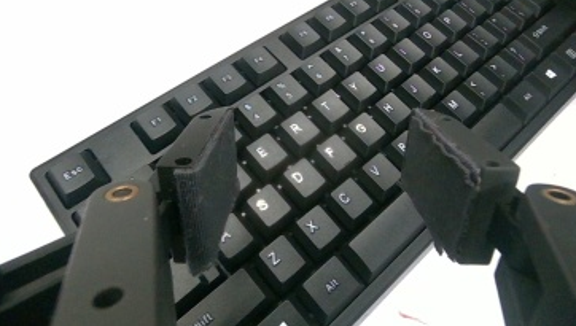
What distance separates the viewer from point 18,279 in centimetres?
6.8

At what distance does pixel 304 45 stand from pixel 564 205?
0.439 ft

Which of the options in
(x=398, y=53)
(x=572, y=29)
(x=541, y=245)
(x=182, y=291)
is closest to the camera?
(x=541, y=245)

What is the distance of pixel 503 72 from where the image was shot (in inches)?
6.97

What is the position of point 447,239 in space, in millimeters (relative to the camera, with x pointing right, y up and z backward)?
(40, -19, -85)

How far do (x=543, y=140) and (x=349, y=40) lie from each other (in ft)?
0.39

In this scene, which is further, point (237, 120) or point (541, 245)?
point (237, 120)

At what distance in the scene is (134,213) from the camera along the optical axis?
0.233ft

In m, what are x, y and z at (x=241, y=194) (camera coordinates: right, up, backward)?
(-0.019, -0.013, -0.141)

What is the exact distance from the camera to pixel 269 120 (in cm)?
15.4

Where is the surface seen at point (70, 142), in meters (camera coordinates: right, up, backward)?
(-0.102, 0.010, -0.165)

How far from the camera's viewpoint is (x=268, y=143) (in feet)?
0.49

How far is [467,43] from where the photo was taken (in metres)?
0.19

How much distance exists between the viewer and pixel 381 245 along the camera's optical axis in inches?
5.34

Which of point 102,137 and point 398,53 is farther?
point 398,53

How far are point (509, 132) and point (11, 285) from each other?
0.627 ft

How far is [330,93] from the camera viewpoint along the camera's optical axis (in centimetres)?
16.3

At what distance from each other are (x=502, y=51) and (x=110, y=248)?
209 millimetres

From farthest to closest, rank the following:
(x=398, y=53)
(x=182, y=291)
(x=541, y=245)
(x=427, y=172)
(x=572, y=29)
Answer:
(x=572, y=29), (x=398, y=53), (x=182, y=291), (x=427, y=172), (x=541, y=245)

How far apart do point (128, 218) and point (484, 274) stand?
150 millimetres

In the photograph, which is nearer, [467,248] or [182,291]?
[467,248]

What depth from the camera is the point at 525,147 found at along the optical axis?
176mm

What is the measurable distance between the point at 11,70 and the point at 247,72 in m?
0.12
